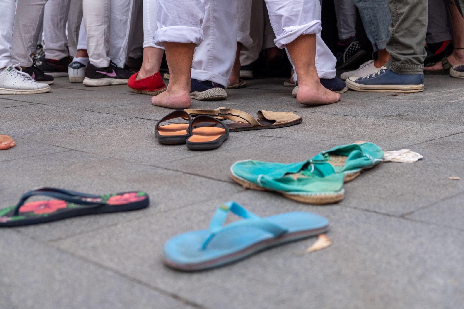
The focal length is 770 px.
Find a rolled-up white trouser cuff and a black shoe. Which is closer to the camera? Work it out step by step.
Rolled-up white trouser cuff: pixel (178, 35), depth ~ 196.3 cm
Black shoe: pixel (105, 75), depth ~ 272.6 cm
Depths: 196.3 < 272.6
Closer to the camera: rolled-up white trouser cuff
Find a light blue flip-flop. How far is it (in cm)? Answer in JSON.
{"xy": [238, 237], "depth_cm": 117.5}
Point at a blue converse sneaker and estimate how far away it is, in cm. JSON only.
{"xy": [387, 82], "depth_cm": 228.1}
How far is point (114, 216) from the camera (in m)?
1.258
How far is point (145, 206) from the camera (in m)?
1.277
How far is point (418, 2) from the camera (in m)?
2.202
